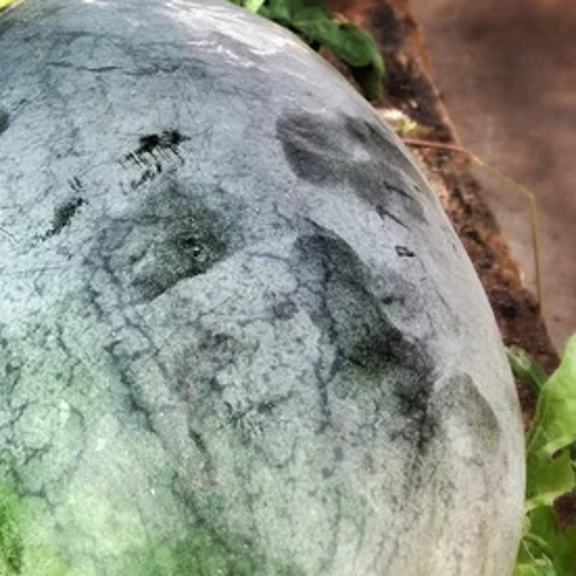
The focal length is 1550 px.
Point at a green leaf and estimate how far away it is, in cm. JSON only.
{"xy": [556, 428], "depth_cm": 55.2}
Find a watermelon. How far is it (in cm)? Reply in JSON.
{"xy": [174, 403], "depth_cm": 45.9}
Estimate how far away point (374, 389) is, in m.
0.47
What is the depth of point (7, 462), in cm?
46.6
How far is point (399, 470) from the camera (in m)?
0.47
